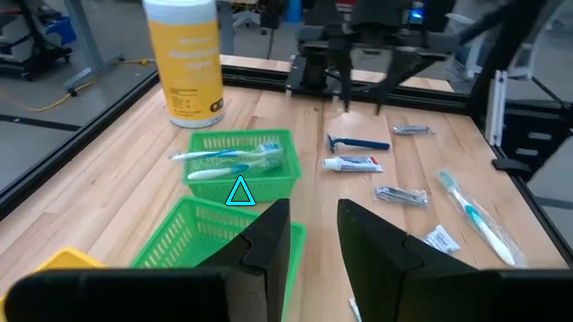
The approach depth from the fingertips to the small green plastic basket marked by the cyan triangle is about 25.7 cm.
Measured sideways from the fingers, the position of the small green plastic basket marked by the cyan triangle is 7.6 cm left.
